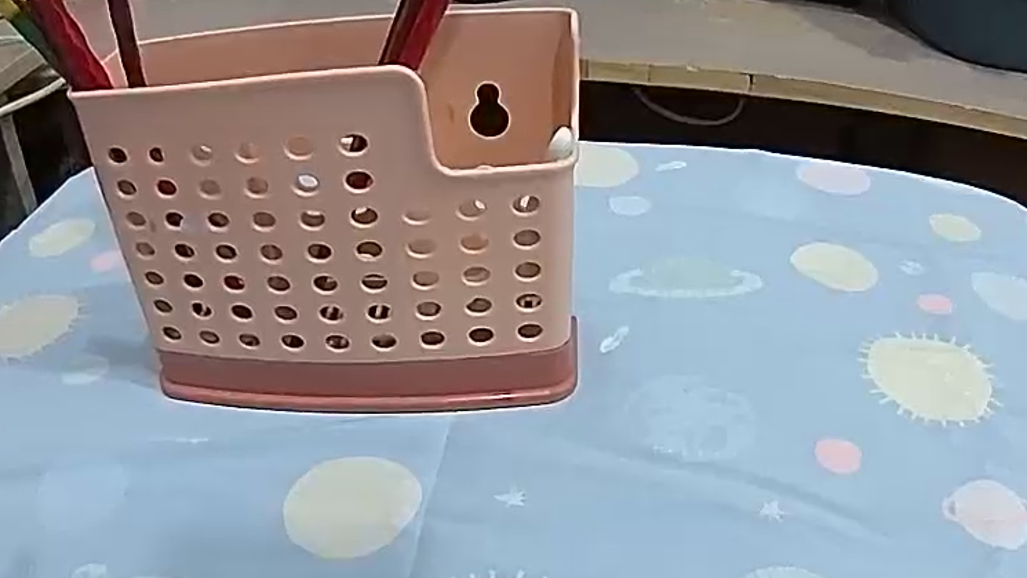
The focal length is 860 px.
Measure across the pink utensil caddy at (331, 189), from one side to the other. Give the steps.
Actual span ≈ 15.9 cm
Opposite edges: (322, 21), (345, 410)
Span in pixels = √((345 - 322)² + (410 - 21)²) = 390 px
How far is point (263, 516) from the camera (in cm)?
30.9
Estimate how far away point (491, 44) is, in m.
0.310
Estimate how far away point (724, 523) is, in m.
0.295
